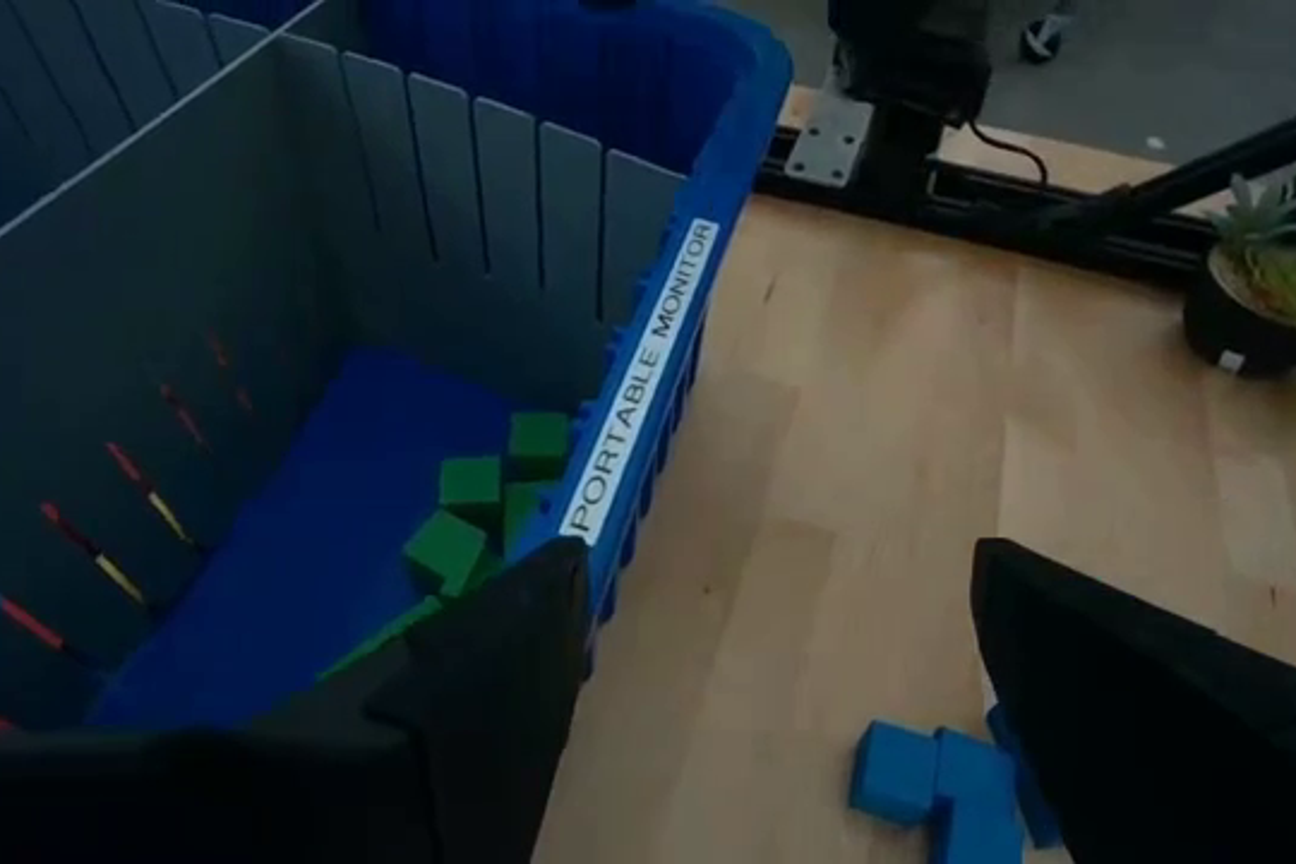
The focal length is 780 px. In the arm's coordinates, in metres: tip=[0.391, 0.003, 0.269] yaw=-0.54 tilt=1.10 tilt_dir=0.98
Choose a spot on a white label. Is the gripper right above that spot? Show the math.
White label: at (634, 397)
Spot straight below the gripper: below the image
Gap right in the image ≈ -0.028 m
Gap up in the image ≈ 0.096 m
Image right, in the arm's axes = (cos(yaw), sin(yaw)) = (cos(-0.54), sin(-0.54)) = (0.858, -0.514)
Image up, in the arm's axes = (-sin(yaw), cos(yaw)) = (0.514, 0.858)
Move = gap right × image right + gap up × image up = -0.028 × (0.858, -0.514) + 0.096 × (0.514, 0.858) = (0.025, 0.097) m
Goal = tip + move = (0.391, 0.003) + (0.025, 0.097) = (0.416, 0.100) m
Distance to move = √(0.025² + 0.097²) = 0.100 m
Lined up (within 0.02 m)? 0.100 ≥ 0.02, so no
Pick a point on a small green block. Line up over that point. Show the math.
Small green block: at (469, 476)
Spot straight below the gripper: below the image
Gap right in the image ≈ -0.119 m
Gap up in the image ≈ 0.195 m
Image right, in the arm's axes = (cos(yaw), sin(yaw)) = (cos(-0.54), sin(-0.54)) = (0.858, -0.514)
Image up, in the arm's axes = (-sin(yaw), cos(yaw)) = (0.514, 0.858)
Move = gap right × image right + gap up × image up = -0.119 × (0.858, -0.514) + 0.195 × (0.514, 0.858) = (-0.002, 0.228) m
Goal = tip + move = (0.391, 0.003) + (-0.002, 0.228) = (0.389, 0.231) m
Distance to move = √((-0.002)² + 0.228²) = 0.228 m
Lined up before the move (within 0.02 m)? 0.228 ≥ 0.02, so no
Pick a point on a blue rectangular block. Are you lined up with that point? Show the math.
Blue rectangular block: at (891, 771)
Spot straight below the gripper: below the image
Gap right in the image ≈ 0.082 m
Gap up in the image ≈ 0.058 m
Image right, in the arm's axes = (cos(yaw), sin(yaw)) = (cos(-0.54), sin(-0.54)) = (0.858, -0.514)
Image up, in the arm's axes = (-sin(yaw), cos(yaw)) = (0.514, 0.858)
Move = gap right × image right + gap up × image up = 0.082 × (0.858, -0.514) + 0.058 × (0.514, 0.858) = (0.100, 0.008) m
Goal = tip + move = (0.391, 0.003) + (0.100, 0.008) = (0.491, 0.011) m
Distance to move = √(0.100² + 0.008²) = 0.100 m
Lined up (within 0.02 m)? 0.100 ≥ 0.02, so no
